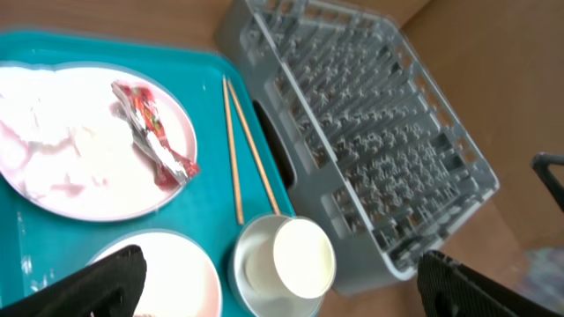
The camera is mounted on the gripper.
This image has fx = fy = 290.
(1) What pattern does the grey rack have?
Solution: The grey rack has a grid pattern of open holes.
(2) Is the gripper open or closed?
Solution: The gripper is open, with its fingers apart.
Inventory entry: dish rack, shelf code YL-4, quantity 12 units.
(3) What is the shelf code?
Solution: The shelf code is YL-4.
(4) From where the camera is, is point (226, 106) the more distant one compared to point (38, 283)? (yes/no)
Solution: yes
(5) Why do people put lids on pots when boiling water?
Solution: A lid traps heat so the water boils faster.
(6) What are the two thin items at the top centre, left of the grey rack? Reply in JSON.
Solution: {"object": "chopsticks"}
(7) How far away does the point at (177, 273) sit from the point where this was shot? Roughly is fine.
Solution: 28 centimeters
